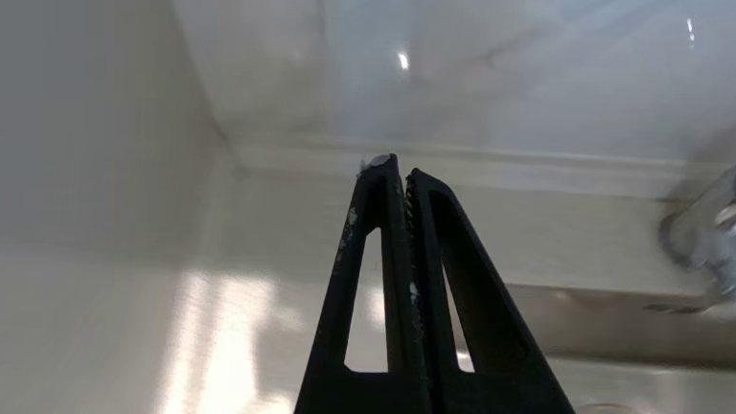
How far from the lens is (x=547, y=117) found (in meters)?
0.483

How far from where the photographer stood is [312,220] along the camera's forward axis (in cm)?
54.0

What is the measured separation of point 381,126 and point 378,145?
1.17 inches

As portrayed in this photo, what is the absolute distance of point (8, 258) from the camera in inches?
11.32

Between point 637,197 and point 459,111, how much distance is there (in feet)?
0.676

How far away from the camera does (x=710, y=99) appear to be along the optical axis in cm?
45.2

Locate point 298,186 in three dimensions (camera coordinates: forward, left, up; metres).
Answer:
(0.550, 0.062, 0.018)

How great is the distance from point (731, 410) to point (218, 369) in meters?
0.607

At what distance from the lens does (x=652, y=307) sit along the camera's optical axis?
571 mm

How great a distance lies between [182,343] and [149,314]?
0.046m

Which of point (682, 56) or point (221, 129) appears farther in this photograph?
point (221, 129)

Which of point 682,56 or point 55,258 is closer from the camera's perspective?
point 55,258

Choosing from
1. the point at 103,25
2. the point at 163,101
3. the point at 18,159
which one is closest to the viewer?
the point at 18,159

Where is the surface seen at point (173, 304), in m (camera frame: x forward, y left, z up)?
(0.485, 0.154, -0.077)

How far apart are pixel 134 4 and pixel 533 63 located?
266 millimetres

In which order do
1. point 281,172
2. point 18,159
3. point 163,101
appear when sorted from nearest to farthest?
1. point 18,159
2. point 163,101
3. point 281,172

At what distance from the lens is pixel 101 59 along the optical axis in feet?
1.146

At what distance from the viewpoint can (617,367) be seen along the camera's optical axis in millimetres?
745

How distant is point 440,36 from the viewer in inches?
15.99

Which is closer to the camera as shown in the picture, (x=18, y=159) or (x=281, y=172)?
(x=18, y=159)

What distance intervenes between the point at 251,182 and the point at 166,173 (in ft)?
0.305

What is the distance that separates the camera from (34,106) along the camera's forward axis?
29.3 centimetres

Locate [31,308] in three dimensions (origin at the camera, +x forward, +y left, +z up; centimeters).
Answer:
(30.8, 17.2, -5.1)
